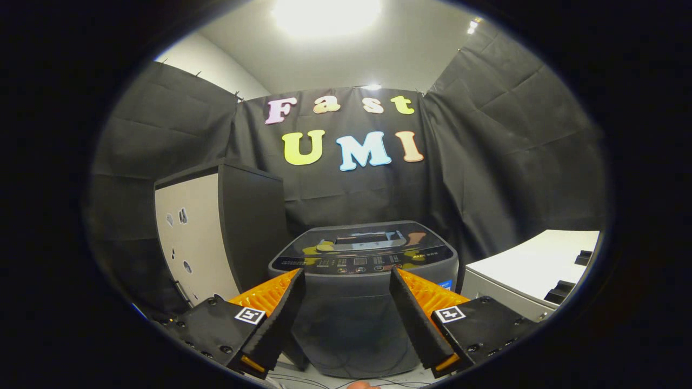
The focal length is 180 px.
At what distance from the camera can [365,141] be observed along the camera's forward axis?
3.938 feet

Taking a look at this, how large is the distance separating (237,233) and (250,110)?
56.72 inches

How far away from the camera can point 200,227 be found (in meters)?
0.298

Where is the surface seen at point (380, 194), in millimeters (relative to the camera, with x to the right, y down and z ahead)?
(198, -53, 1131)

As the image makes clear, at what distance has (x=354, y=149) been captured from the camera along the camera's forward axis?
3.907 feet

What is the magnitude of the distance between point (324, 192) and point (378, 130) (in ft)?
2.242

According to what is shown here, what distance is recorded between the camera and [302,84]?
2.276 m

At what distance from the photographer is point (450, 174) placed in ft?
3.387

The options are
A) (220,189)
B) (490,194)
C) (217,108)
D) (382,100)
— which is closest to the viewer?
(220,189)

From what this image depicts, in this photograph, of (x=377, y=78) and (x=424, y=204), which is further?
(x=377, y=78)

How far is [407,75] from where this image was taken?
1.927 metres

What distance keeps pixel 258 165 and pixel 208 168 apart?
3.013ft

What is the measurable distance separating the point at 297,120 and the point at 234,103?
28.33 inches

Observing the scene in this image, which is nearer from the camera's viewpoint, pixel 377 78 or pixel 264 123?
pixel 264 123

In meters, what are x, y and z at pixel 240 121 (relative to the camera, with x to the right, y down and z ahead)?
(-0.912, -0.772, 1.120)

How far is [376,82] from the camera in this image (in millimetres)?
2279

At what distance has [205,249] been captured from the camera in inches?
11.72
